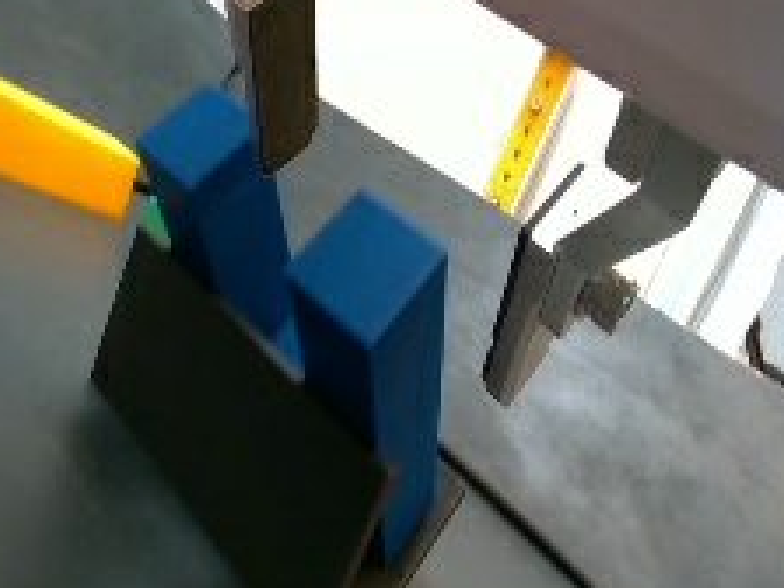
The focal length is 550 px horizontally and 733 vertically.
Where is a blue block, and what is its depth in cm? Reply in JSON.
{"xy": [369, 292], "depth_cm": 13.3}
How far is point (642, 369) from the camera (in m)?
0.405
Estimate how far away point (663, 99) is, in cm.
6.3
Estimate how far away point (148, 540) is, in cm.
15.7
